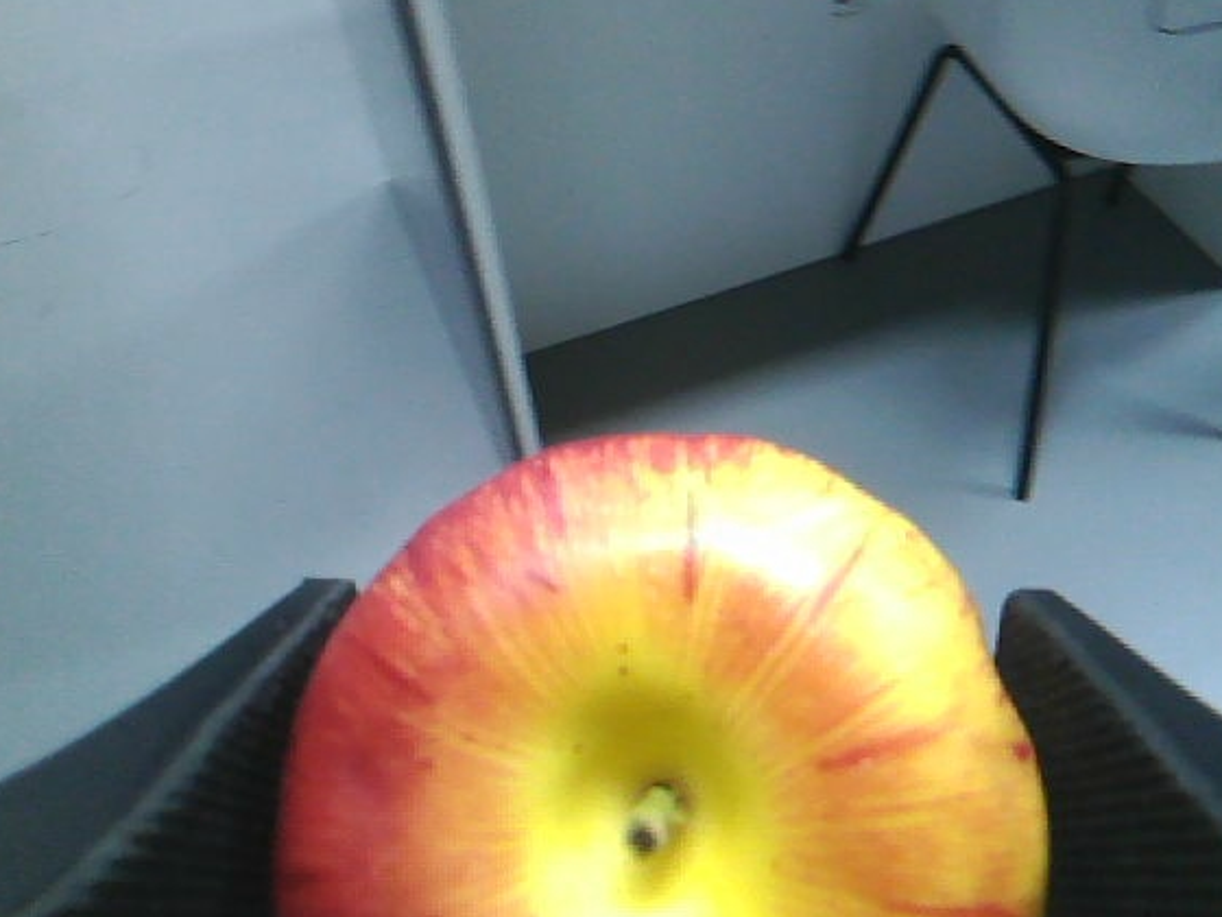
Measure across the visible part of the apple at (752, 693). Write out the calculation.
Real size ≈ 6.5 cm
Edge pixels: (304, 693), (1004, 693)
Size in pixels = 1004 − 304 = 700 px
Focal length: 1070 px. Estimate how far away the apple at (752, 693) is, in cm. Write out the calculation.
Distance from the camera = focal length × real size ÷ size in pixels = 1070 × 6.5 ÷ 700 = 9.9 cm
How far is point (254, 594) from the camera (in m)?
1.367
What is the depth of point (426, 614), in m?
0.100
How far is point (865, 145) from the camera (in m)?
1.581
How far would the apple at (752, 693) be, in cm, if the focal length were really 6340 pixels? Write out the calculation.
Distance from the camera = focal length × real size ÷ size in pixels = 6340 × 6.5 ÷ 700 = 58.9 cm
